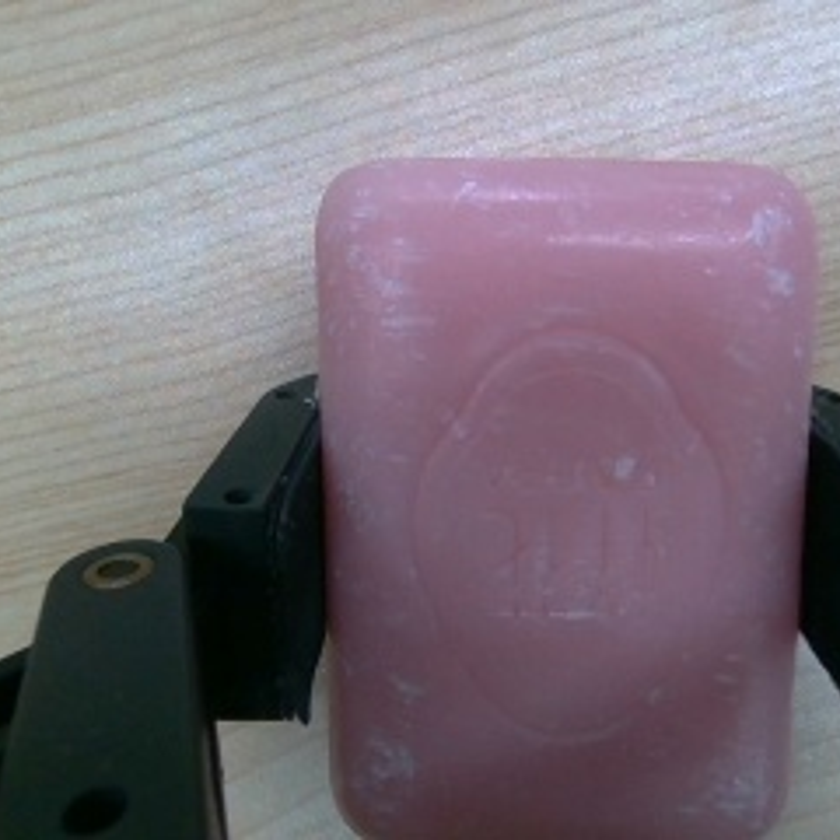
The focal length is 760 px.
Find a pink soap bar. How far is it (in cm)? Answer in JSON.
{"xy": [568, 299], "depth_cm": 6.8}
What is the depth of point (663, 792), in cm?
7.4
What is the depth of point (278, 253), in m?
0.103
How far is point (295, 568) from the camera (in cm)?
7.3
